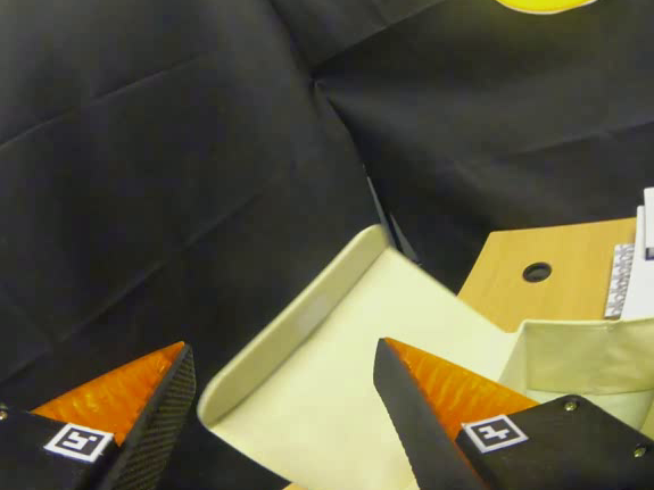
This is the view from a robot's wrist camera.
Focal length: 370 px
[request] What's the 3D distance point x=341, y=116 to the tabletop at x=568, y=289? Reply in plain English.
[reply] A straight line from point x=341, y=116 to the tabletop at x=568, y=289 would be 760 millimetres long.
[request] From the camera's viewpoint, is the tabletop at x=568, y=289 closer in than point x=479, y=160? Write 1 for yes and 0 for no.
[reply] 1
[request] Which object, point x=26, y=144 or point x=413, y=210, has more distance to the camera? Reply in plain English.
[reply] Between point x=26, y=144 and point x=413, y=210, the greater distance from the camera belongs to point x=413, y=210.
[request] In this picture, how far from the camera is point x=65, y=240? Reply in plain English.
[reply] From the viewpoint of this photo, point x=65, y=240 is 549 millimetres away.
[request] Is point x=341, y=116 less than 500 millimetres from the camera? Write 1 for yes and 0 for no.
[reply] 0
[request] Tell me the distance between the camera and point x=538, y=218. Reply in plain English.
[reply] The depth of point x=538, y=218 is 794 millimetres.
